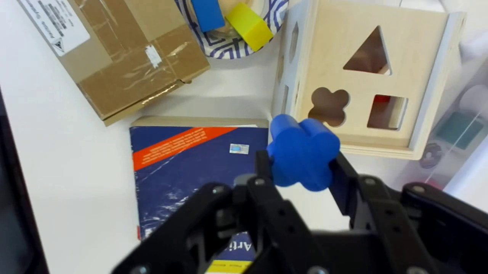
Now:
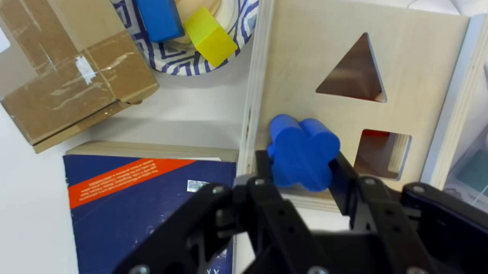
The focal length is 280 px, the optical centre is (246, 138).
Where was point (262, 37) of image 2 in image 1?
[308, 31]
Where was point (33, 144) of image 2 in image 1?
[104, 119]
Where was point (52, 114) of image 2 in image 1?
[122, 93]
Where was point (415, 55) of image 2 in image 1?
[412, 41]
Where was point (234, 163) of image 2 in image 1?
[267, 129]
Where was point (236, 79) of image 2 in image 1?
[265, 61]
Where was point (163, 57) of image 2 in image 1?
[209, 44]
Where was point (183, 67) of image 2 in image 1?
[228, 52]
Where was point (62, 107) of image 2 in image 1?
[132, 87]
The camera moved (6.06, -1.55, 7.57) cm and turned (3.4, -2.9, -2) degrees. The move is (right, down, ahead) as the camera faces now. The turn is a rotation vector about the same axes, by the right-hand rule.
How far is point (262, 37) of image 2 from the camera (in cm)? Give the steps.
In image 1: (308, 31)
Lens distortion: small
With the camera's turn undone = (308, 31) rotated by (-3.4, 2.9, 2) degrees = (325, 51)
Parallax in x = 325 - 262 = 63 px
Pixels from centre = 325 - 246 = 79 px
Depth = (focal length * move right - pixels from centre * move ahead) / parallax = (280 * 6.06 - 79 * 7.57) / 63 = (1696.8 - 598.03) / 63 = 1098.77 / 63 = 17.4 cm
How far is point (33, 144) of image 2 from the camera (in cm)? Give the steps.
In image 1: (104, 119)
Lens distortion: small
With the camera's turn undone = (104, 119) rotated by (-3.4, 2.9, 2) degrees = (122, 131)
Parallax in x = 122 - 33 = 89 px
Pixels from centre = 122 - 246 = -124 px
Depth = (focal length * move right - pixels from centre * move ahead) / parallax = (280 * 6.06 - (-124) * 7.57) / 89 = (1696.8 - (-938.68)) / 89 = 2635.48 / 89 = 29.6 cm
